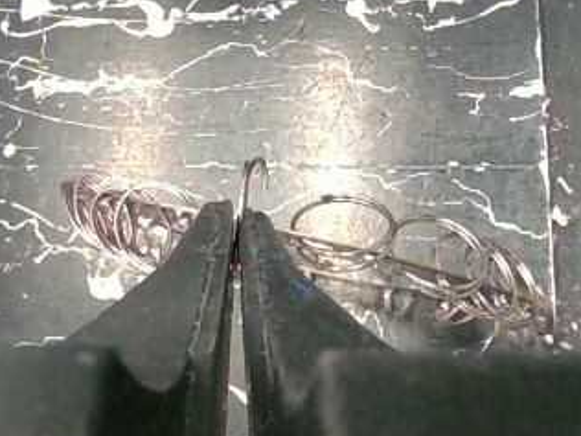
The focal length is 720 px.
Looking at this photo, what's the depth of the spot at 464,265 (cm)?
Roughly 30 cm from the viewpoint.

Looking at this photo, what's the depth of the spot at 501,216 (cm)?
Roughly 30 cm from the viewpoint.

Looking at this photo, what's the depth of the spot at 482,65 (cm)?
Roughly 31 cm from the viewpoint.

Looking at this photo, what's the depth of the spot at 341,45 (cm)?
Roughly 33 cm from the viewpoint.

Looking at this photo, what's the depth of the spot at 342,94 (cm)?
Roughly 32 cm from the viewpoint.

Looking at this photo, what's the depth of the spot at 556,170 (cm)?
Roughly 30 cm from the viewpoint.

